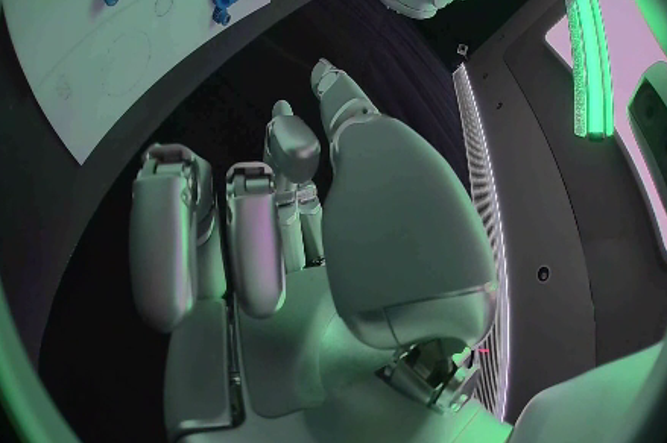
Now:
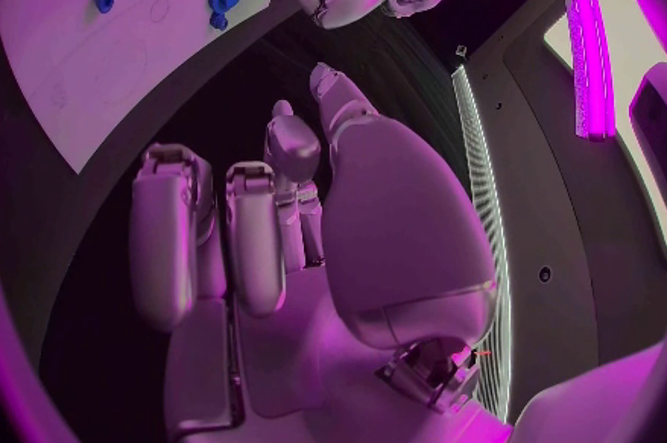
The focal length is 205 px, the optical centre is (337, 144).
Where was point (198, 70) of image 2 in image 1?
[200, 65]
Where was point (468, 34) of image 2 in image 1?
[469, 33]
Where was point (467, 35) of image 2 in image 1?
[468, 34]
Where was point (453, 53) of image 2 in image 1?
[454, 52]
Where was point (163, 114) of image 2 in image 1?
[165, 108]
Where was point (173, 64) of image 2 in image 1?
[177, 58]
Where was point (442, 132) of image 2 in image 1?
[443, 131]
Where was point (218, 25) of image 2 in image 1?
[220, 20]
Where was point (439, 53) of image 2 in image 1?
[440, 52]
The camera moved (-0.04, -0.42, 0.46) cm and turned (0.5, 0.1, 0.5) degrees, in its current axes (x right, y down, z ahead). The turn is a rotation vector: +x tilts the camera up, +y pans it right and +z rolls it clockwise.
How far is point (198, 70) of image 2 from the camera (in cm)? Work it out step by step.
Match in image 1: (200, 65)
Lens distortion: too large to triangulate
Depth ≈ 29.4 cm
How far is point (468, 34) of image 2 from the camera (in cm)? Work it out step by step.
Match in image 1: (469, 33)
Lens distortion: too large to triangulate
Depth ≈ 261.6 cm
